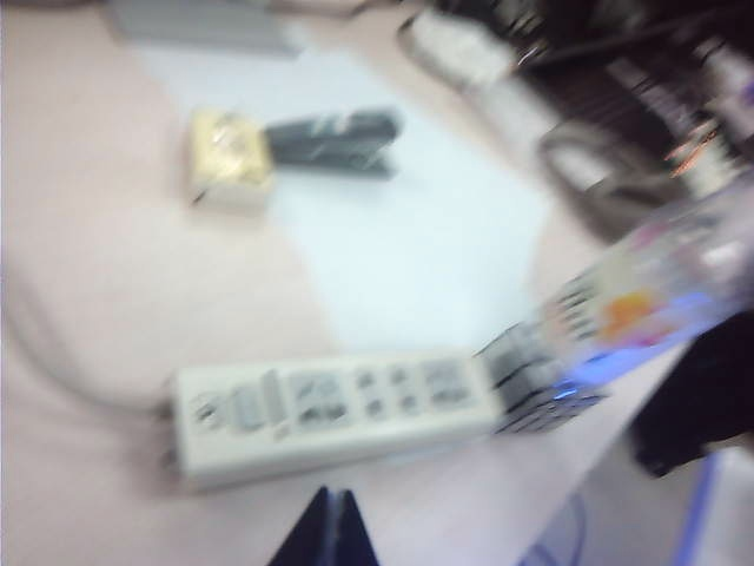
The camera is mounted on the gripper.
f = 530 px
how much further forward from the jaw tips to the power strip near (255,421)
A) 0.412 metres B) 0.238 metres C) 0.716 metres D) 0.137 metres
D
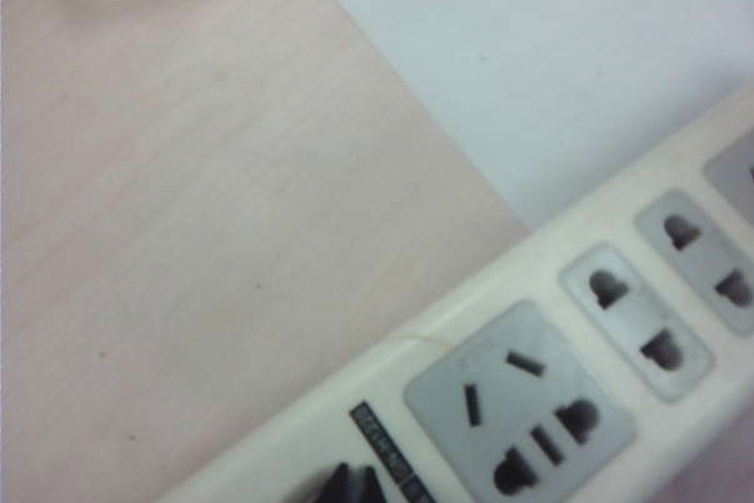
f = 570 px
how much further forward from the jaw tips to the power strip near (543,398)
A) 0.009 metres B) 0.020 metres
B
